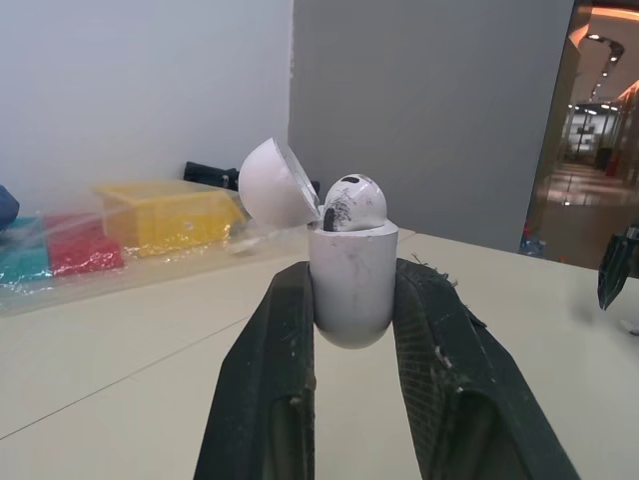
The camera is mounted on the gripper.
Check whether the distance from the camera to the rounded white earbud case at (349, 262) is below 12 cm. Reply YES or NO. YES
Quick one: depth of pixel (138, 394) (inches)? about 10.1 in
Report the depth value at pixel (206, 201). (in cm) about 56.2 cm
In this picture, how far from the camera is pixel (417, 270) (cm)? about 8.5 cm
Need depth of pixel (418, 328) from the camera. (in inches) about 2.8 in
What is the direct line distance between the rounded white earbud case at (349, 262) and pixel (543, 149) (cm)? about 83.1 cm
